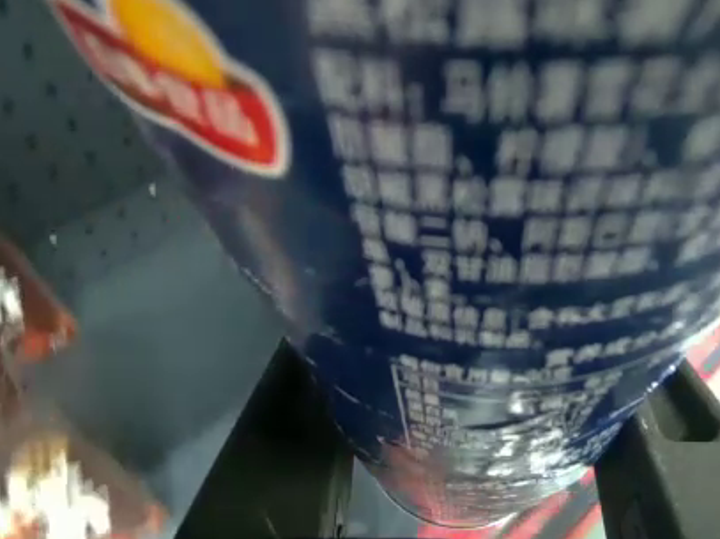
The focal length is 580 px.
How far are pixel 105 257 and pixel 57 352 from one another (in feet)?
0.25

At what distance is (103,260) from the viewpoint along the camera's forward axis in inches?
17.17

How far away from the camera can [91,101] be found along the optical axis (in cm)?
37.6

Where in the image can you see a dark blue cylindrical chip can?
(559,234)

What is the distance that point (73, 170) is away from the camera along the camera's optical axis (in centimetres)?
39.1

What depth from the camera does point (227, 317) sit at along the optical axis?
40.8 centimetres

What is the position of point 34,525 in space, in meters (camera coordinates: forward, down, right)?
(0.247, 0.105, -0.132)

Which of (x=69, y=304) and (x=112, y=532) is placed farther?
(x=69, y=304)

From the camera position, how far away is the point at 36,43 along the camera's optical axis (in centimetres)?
34.0

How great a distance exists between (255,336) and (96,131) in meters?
0.16

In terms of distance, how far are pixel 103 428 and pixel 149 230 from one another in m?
0.15

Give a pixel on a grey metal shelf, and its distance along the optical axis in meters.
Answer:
(186, 322), 0.407 meters

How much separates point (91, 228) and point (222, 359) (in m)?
0.13

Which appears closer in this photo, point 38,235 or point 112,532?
point 112,532

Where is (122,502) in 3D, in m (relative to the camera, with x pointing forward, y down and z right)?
(0.282, 0.110, -0.111)

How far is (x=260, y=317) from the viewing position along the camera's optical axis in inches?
16.04

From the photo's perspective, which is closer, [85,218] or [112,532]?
[112,532]

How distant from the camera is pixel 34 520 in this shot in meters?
0.24

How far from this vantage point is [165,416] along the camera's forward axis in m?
0.36
